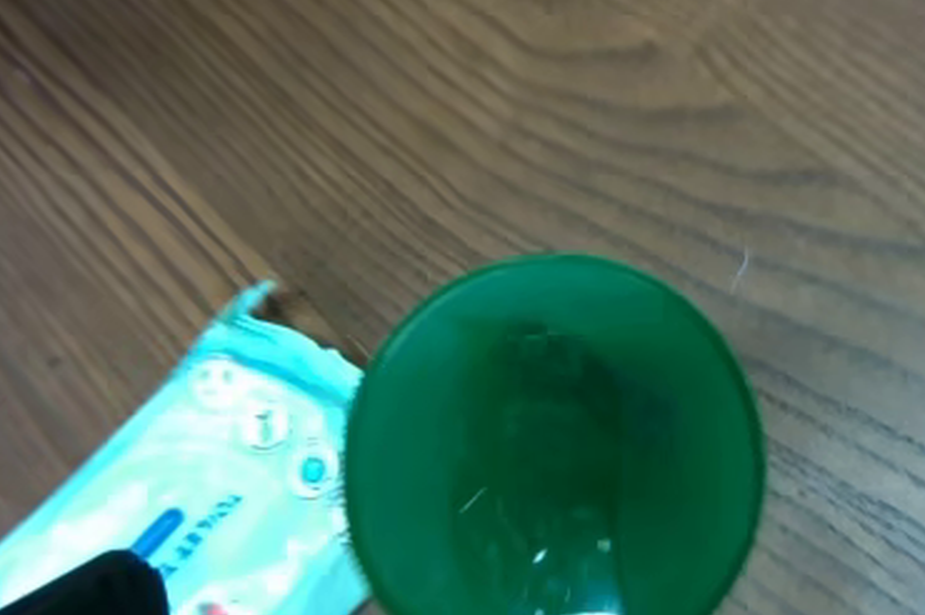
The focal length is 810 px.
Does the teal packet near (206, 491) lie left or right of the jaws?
left
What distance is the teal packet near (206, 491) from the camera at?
about 18.3 centimetres
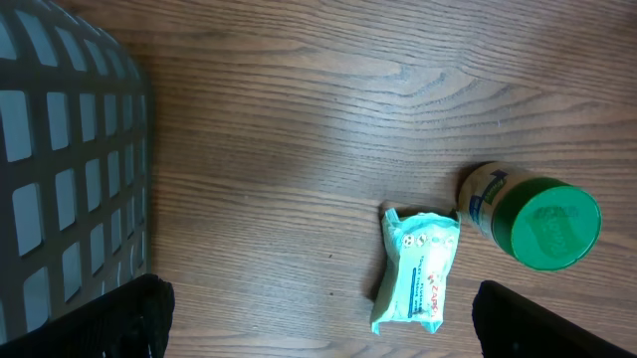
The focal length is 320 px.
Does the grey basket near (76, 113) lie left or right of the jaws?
left
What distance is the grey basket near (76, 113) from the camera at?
about 14.6 centimetres
